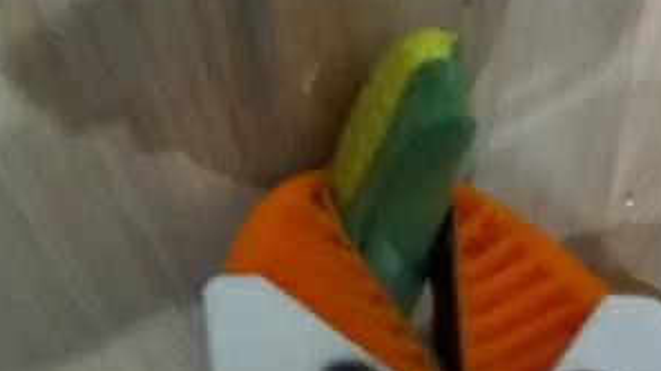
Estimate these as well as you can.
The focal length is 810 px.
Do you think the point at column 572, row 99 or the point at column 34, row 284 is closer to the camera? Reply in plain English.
The point at column 572, row 99 and the point at column 34, row 284 differ in depth, and the closer of them is the point at column 34, row 284.
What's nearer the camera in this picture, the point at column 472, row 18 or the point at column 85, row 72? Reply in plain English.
In the depth comparison of the point at column 472, row 18 and the point at column 85, row 72, the closer one is the point at column 85, row 72.
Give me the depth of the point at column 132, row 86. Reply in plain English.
The point at column 132, row 86 has a depth from the camera of 16.5 cm.
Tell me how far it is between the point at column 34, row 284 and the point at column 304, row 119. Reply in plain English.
Measured in 3D, the distance from the point at column 34, row 284 to the point at column 304, row 119 is 7.4 cm.
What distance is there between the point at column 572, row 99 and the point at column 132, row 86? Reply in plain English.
The actual distance between the point at column 572, row 99 and the point at column 132, row 86 is close to 11.8 cm.
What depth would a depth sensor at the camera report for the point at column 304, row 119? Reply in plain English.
Along the camera's viewing axis, the point at column 304, row 119 is 18.9 cm out.
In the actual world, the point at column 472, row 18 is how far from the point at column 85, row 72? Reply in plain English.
In the real scene, the point at column 472, row 18 and the point at column 85, row 72 are separated by 8.9 cm, point to point.
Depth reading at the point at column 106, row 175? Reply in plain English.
The camera's distance to the point at column 106, row 175 comes out to 17.5 cm.
